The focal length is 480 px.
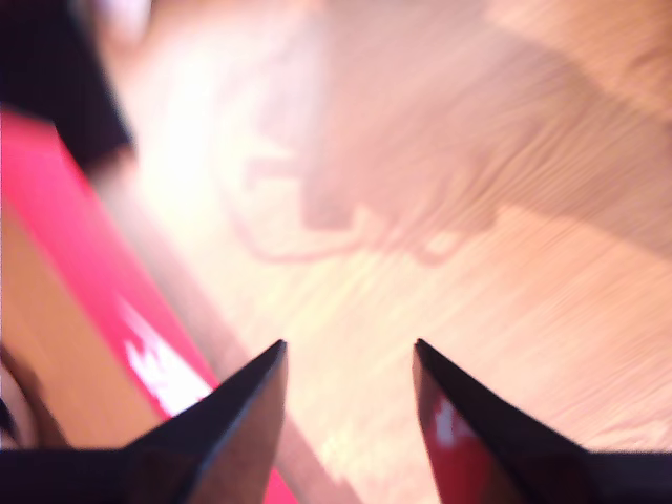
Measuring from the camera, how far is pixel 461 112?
1.005 ft

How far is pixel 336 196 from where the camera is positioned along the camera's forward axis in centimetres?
31.0

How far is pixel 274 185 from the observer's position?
312 mm

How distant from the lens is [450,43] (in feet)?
1.01

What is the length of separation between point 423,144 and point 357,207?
5.9cm

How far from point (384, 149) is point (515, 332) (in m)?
0.14

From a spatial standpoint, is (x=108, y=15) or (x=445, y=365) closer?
(x=445, y=365)

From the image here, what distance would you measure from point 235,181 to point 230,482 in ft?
0.82

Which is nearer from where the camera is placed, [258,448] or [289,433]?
[258,448]

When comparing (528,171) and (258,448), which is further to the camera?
(528,171)

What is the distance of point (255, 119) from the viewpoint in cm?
31.4

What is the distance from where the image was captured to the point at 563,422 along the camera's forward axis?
0.969 feet

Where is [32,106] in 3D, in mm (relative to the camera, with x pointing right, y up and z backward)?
(-205, 97, -318)

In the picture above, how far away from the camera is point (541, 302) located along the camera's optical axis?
30.0 cm

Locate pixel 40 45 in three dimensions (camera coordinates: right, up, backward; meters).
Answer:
(-0.201, 0.138, -0.318)

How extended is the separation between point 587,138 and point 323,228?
6.89 inches

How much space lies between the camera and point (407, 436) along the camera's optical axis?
0.30m

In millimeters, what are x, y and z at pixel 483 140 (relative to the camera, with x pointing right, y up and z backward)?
(90, 71, -305)

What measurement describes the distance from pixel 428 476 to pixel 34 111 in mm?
348

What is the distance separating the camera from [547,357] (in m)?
0.30

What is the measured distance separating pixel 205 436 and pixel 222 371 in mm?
240
